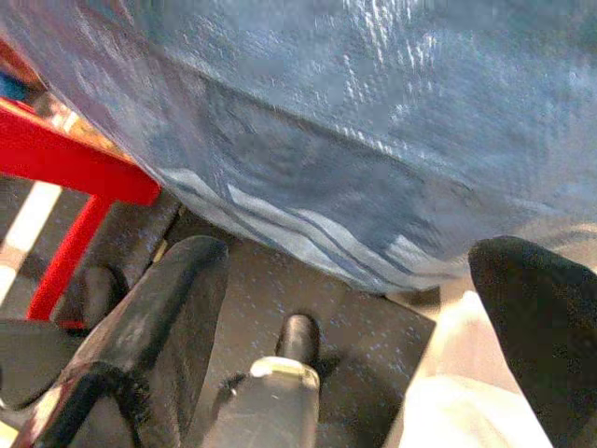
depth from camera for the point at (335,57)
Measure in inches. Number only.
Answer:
5.1
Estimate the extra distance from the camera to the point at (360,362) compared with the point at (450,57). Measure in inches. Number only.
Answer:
21.2
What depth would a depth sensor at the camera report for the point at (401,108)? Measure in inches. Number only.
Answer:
5.4
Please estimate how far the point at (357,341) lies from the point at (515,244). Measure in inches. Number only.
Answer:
23.8
